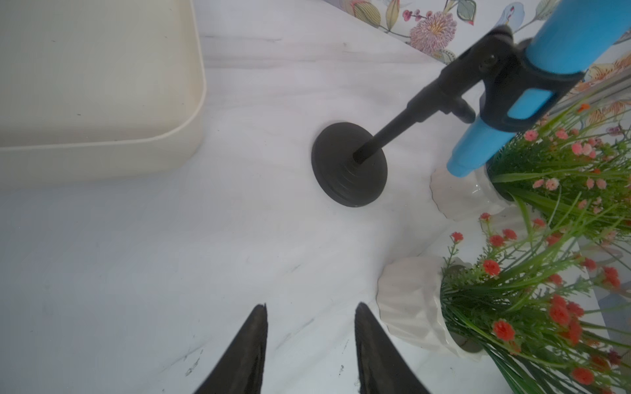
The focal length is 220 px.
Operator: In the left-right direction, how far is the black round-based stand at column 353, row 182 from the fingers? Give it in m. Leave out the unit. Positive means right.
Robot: 0.052
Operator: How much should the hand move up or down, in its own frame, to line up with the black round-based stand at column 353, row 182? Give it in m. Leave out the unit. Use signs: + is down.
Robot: 0.028
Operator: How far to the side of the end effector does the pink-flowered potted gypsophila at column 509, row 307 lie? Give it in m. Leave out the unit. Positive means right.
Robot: 0.145
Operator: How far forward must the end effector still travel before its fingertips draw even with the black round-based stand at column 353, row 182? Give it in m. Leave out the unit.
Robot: 0.193
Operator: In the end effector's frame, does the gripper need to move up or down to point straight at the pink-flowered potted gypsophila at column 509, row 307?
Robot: down
